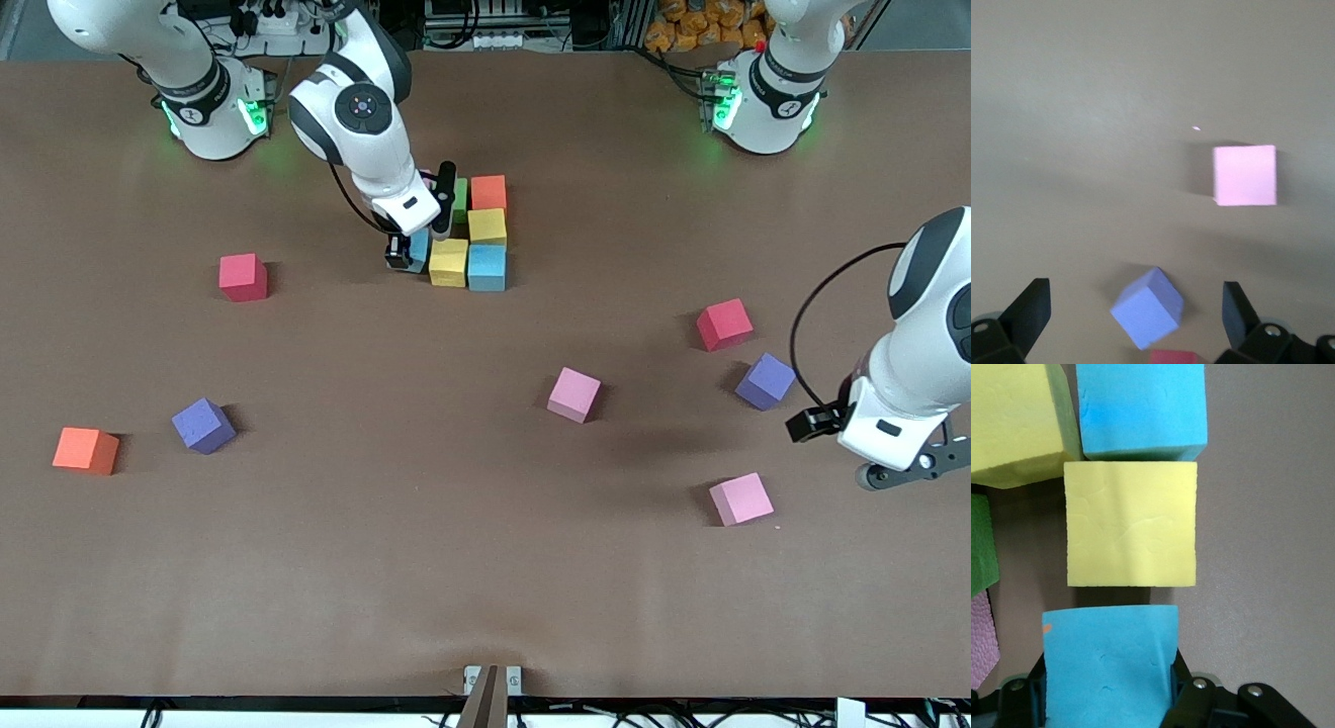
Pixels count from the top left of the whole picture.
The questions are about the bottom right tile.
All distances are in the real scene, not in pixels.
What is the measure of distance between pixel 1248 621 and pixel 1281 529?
6.8cm

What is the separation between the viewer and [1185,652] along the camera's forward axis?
20.9 centimetres

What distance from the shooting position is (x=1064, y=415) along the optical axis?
0.508 feet

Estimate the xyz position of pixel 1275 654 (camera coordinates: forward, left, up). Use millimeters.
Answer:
(212, -86, -77)

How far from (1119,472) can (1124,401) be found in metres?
0.03

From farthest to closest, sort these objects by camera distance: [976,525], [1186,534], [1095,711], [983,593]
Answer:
[983,593] > [976,525] > [1186,534] > [1095,711]

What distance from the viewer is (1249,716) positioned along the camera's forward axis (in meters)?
0.10

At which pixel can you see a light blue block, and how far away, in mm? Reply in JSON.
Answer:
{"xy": [1110, 667], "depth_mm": 124}

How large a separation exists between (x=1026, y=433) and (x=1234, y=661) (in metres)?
0.20

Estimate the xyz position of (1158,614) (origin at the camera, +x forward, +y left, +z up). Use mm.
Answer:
(133, -2, -31)

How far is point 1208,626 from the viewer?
20.8cm

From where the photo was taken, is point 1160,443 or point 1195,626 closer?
point 1160,443

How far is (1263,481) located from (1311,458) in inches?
1.36

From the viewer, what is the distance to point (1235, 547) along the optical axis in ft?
0.67

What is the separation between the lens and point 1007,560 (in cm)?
19.7

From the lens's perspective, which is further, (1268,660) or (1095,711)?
(1268,660)

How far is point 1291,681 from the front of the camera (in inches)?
8.44

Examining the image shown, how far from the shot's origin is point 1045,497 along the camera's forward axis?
0.20 m
